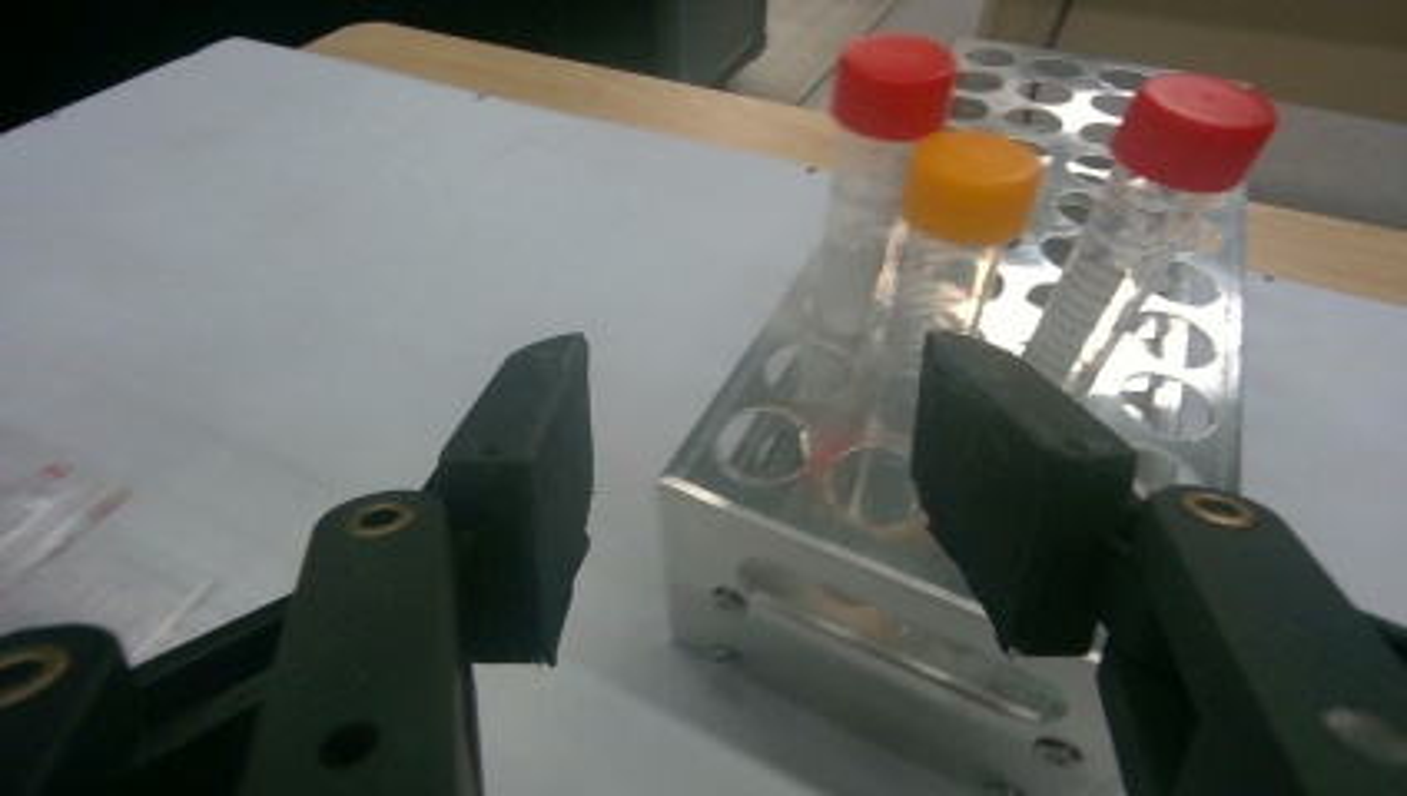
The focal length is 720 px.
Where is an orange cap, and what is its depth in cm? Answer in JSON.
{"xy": [973, 174], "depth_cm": 11.2}
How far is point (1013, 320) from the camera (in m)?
0.17
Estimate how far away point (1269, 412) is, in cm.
24.9
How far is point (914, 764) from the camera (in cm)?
17.1
